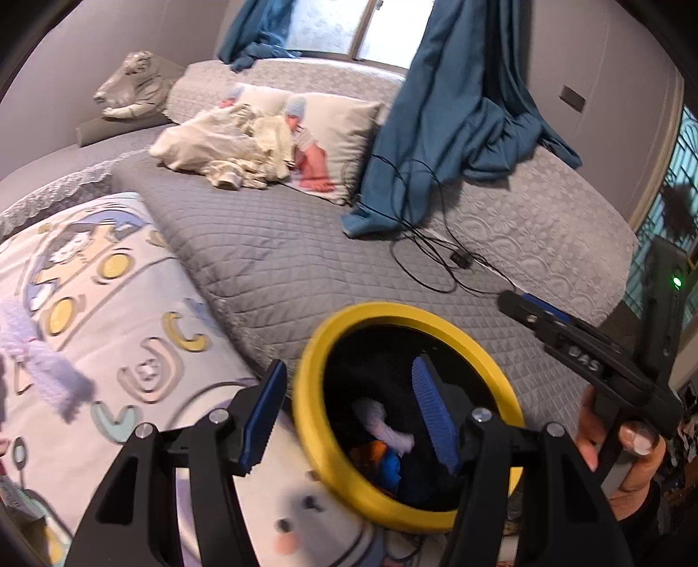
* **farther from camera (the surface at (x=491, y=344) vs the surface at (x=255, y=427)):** The surface at (x=491, y=344)
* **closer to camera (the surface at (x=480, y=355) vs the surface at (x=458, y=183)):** The surface at (x=480, y=355)
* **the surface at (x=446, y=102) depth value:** 67 centimetres
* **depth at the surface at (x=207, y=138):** 64 centimetres
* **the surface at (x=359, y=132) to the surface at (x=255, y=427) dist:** 86 centimetres
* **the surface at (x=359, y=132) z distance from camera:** 73 centimetres
